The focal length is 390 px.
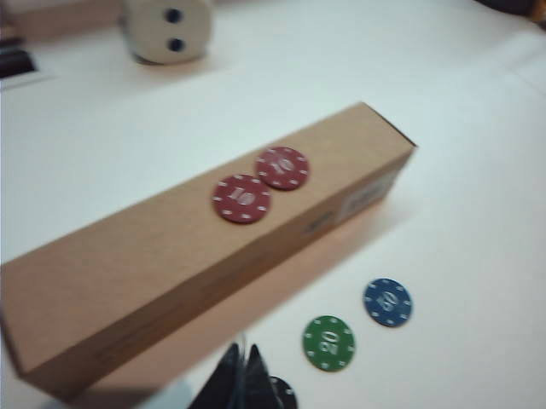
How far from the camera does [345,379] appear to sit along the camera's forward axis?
26.6 cm

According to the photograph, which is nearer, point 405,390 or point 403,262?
point 405,390

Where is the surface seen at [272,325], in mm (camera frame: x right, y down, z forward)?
(-6, 87, 279)

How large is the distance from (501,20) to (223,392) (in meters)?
0.688

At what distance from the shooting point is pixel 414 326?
0.295 m

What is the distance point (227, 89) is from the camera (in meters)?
0.412

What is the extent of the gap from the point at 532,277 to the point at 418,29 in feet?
1.195

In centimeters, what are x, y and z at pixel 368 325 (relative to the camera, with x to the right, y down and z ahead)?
(6.6, 9.0, 29.0)

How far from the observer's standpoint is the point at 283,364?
265 millimetres

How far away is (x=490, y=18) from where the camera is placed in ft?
1.911

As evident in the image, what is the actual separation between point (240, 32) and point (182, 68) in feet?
0.319

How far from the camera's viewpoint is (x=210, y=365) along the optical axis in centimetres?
25.8

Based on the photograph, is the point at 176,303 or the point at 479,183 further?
the point at 479,183

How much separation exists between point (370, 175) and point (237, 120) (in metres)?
0.162

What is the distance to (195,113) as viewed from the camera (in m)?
0.386

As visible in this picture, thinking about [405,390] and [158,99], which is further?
[158,99]

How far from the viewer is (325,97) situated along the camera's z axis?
428mm
